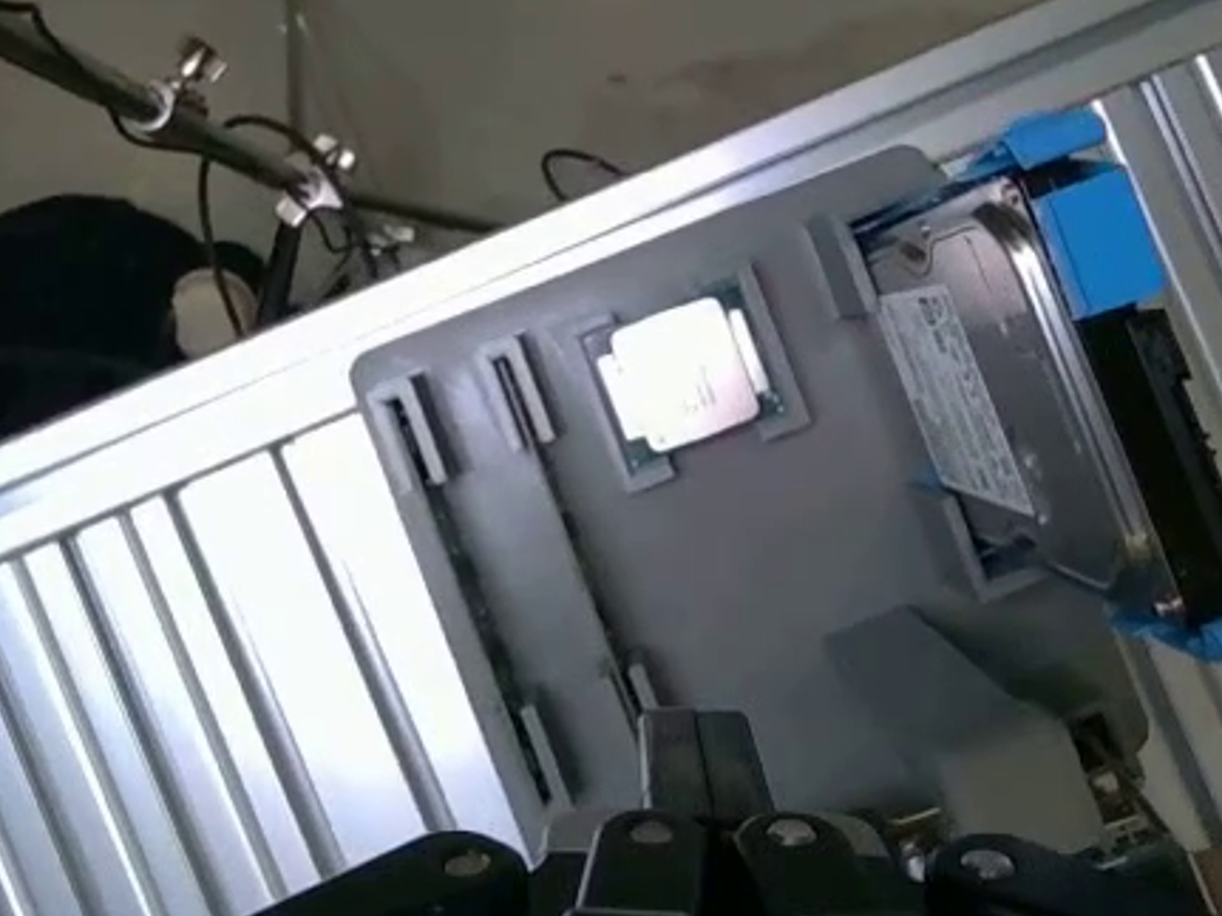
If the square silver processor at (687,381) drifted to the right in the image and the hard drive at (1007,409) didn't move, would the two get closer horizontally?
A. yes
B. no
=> A
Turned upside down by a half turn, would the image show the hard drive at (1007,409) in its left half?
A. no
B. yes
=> B
